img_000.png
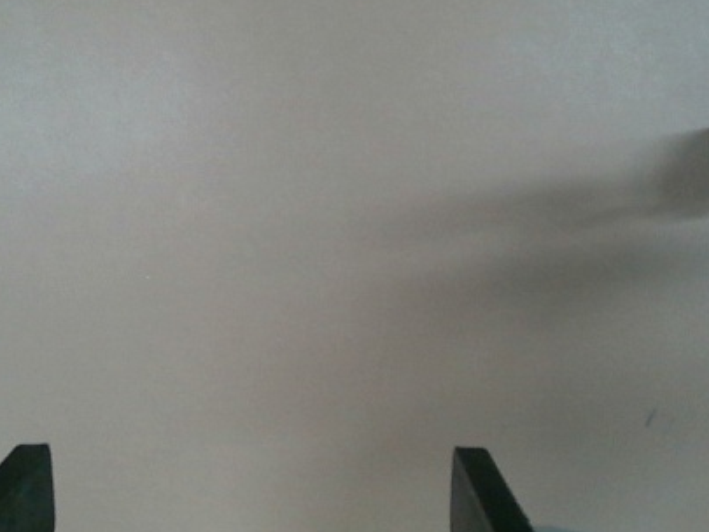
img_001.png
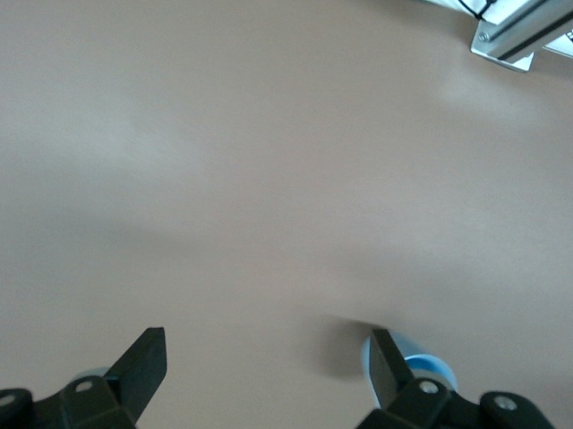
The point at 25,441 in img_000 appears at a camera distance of 64 cm.
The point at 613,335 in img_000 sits 67 cm from the camera.
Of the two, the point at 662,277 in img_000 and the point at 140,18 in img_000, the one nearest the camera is the point at 140,18 in img_000.
